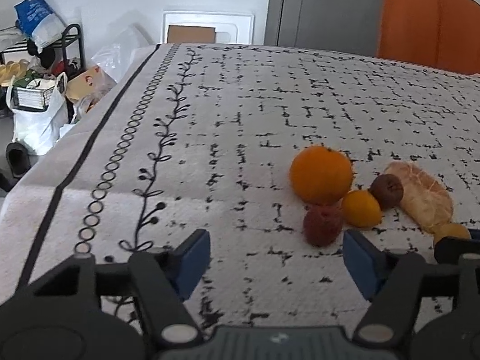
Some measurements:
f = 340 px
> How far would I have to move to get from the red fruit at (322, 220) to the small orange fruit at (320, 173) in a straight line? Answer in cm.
approx. 3.5 cm
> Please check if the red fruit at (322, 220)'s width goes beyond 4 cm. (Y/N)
N
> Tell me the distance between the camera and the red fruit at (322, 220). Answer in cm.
approx. 19.7 cm
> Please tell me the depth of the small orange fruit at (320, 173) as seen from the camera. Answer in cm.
approx. 21.9 cm
